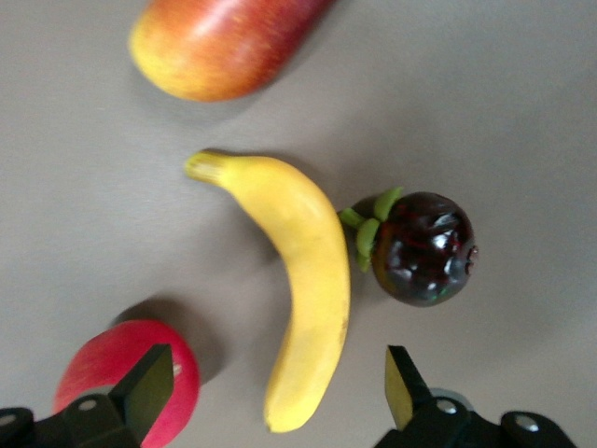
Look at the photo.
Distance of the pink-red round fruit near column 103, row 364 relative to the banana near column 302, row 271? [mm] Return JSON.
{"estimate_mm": 118}
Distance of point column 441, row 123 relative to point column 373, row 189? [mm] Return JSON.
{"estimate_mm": 55}
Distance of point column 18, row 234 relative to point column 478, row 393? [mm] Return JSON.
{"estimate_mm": 337}
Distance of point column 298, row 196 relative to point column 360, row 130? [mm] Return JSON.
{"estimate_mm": 58}
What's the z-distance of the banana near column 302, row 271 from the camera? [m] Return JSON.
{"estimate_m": 0.198}
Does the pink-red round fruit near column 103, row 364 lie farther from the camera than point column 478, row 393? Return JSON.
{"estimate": false}
